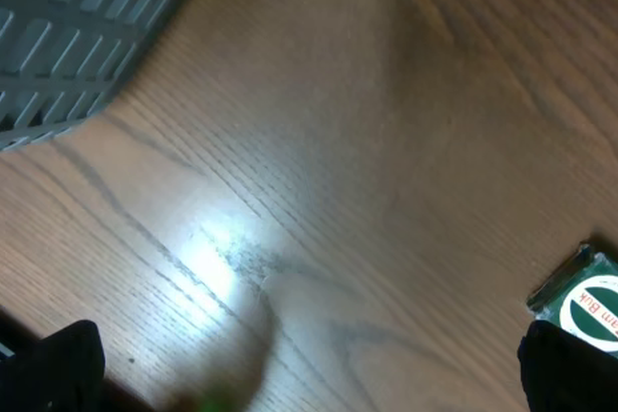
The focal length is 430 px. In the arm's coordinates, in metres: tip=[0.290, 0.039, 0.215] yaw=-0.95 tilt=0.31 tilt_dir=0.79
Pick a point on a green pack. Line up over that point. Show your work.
Green pack: at (592, 299)
Where the gripper would land: (321, 194)
Offset right in the picture ≈ 0.185 m
Offset up in the picture ≈ -0.063 m
Picture right, in the arm's axes = (cos(yaw), sin(yaw)) = (cos(-0.95), sin(-0.95)) = (0.582, -0.813)
Picture up, in the arm's axes = (-sin(yaw), cos(yaw)) = (0.813, 0.582)
Move = offset right * picture right + offset up * picture up = 0.185 * (0.582, -0.813) + (-0.063) * (0.813, 0.582) = (0.056, -0.187) m
Target = tip + move = (0.290, 0.039) + (0.056, -0.187) = (0.346, -0.148) m
Distance to move = sqrt(0.056^2 + (-0.187)^2) = 0.195 m
Already lined up (within 0.02 m)? 0.195 >= 0.02, so no
